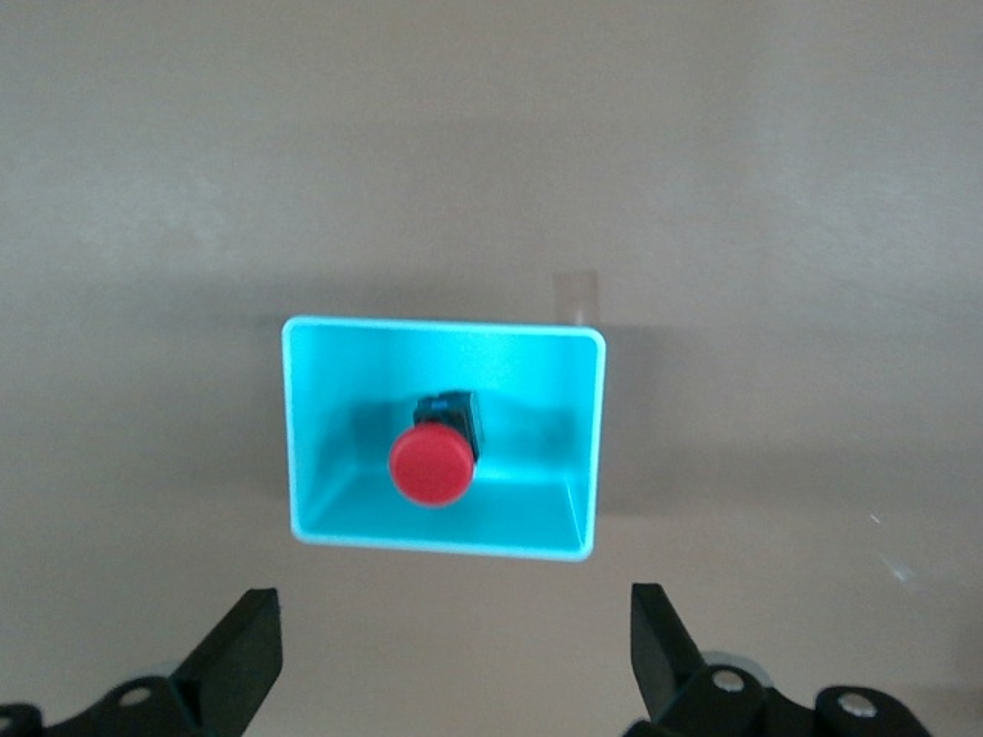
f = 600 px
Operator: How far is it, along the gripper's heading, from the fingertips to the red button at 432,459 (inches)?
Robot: 4.4
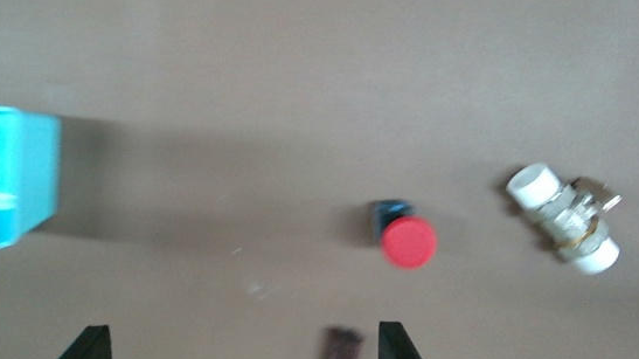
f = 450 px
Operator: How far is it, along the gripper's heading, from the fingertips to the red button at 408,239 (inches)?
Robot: 6.7
